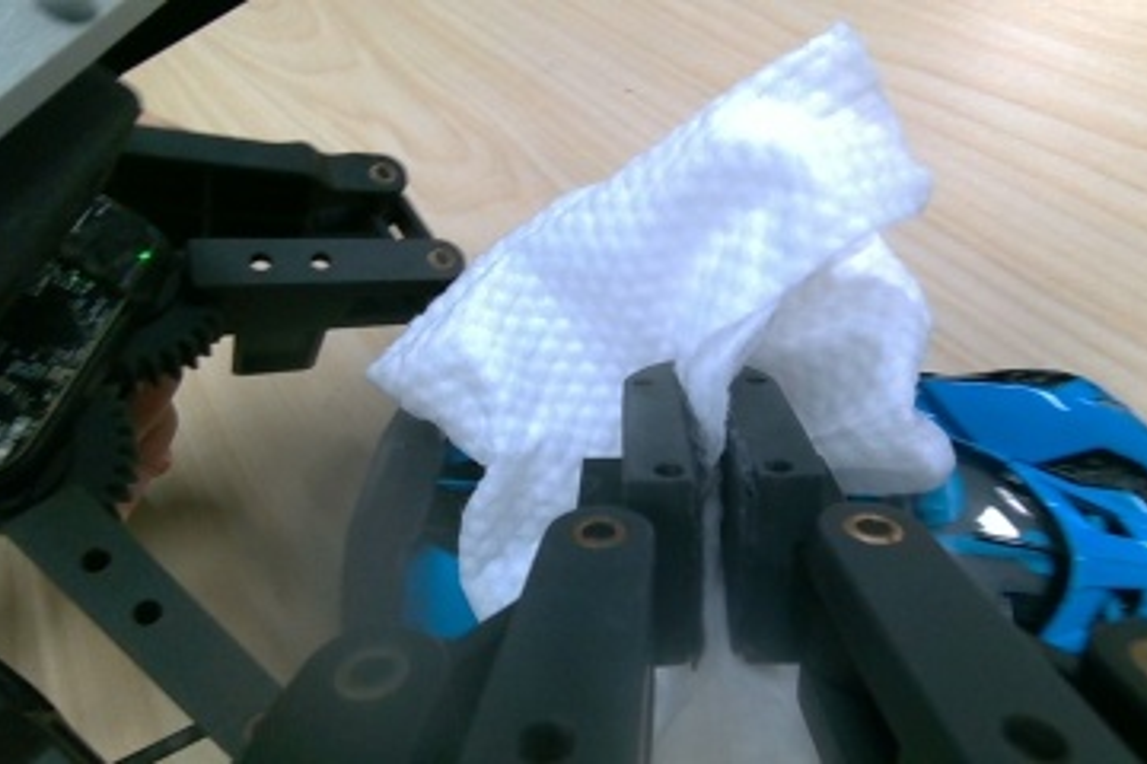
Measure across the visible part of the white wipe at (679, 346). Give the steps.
Actual size: about 6.7 cm
Endpoints: (458, 444), (889, 254)
Size in the image = sqrt((889 - 458)^2 + (444 - 254)^2) = 471 px
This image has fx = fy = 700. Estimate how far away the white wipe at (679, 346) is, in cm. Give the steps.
Depth = focal length * actual size / size in the image = 700 * 6.7 / 471 = 10.0 cm
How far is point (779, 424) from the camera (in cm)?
8.2
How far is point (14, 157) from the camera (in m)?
0.07
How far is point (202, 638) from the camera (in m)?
0.10
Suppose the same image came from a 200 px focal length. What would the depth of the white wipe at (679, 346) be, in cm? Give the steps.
Depth = focal length * actual size / size in the image = 200 * 6.7 / 471 = 2.8 cm
